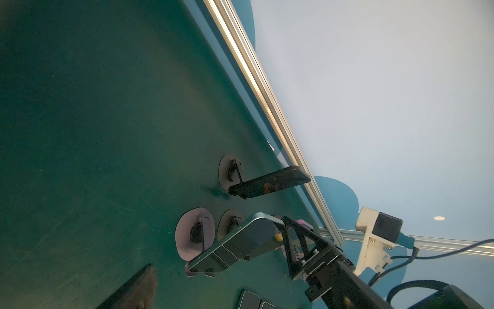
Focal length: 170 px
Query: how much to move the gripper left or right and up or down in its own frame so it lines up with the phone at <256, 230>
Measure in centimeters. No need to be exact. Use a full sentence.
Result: The sideways and vertical offset from the gripper's axis to the phone at <256, 230> is 2 cm to the right and 8 cm down.
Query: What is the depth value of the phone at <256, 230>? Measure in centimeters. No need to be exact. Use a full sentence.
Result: From the viewpoint of this photo, the phone at <256, 230> is 22 cm away.
